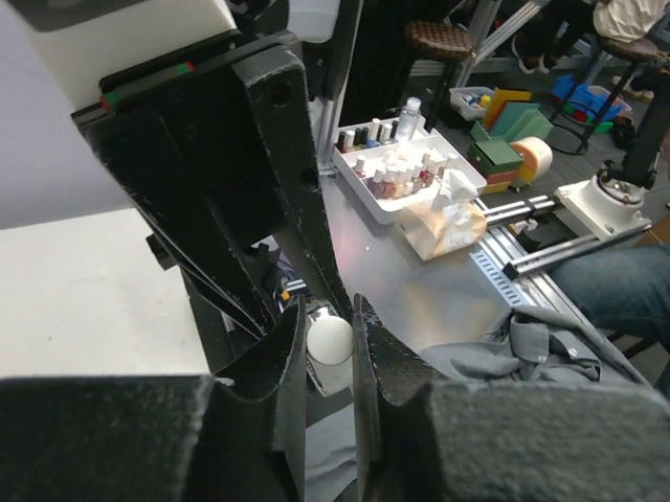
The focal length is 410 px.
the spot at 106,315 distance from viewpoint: 57.3cm
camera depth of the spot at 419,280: 71.4cm
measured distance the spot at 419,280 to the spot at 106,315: 49.0cm
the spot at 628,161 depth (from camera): 79.7cm
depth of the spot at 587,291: 75.2cm
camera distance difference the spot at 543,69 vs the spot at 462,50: 98.1cm
